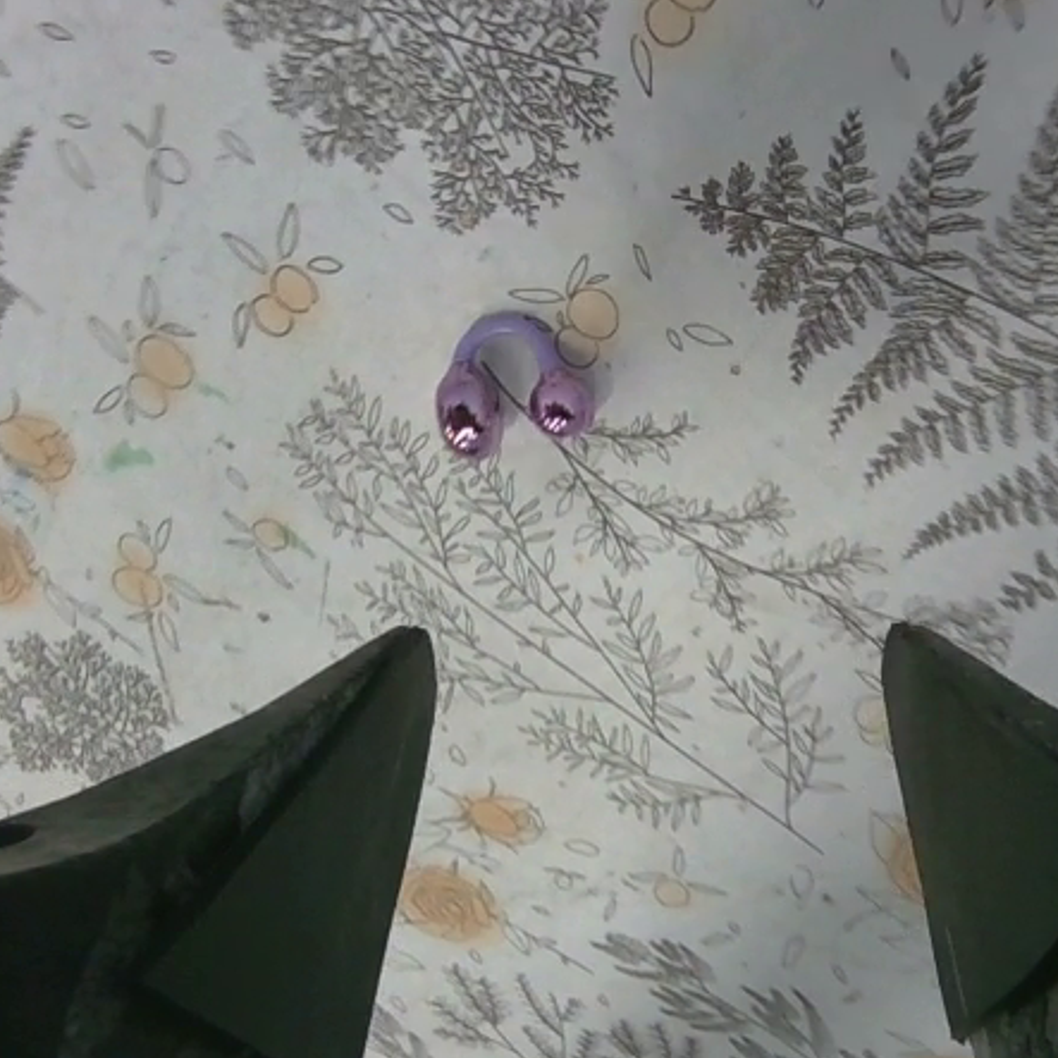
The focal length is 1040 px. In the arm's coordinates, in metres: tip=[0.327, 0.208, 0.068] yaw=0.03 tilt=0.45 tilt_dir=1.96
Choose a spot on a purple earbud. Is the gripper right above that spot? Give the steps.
Purple earbud: pixel (464, 397)
Spot straight below the gripper: (713, 473)
Error right in the image ≈ -0.045 m
Error up in the image ≈ 0.018 m
Image right, in the arm's axes = (cos(yaw), sin(yaw)) = (cos(0.03), sin(0.03)) = (1.000, 0.030)
Image up, in the arm's axes = (-sin(yaw), cos(yaw)) = (-0.030, 1.000)
Move = error right · image right + error up · image up = -0.045 · (1.000, 0.030) + 0.018 · (-0.030, 1.000) = (-0.046, 0.017) m
New position = tip + move = (0.327, 0.208) + (-0.046, 0.017) = (0.281, 0.225) m
Distance to move = √((-0.046)² + 0.017²) = 0.049 m
Lined up (within 0.02 m)? 0.049 ≥ 0.02, so no
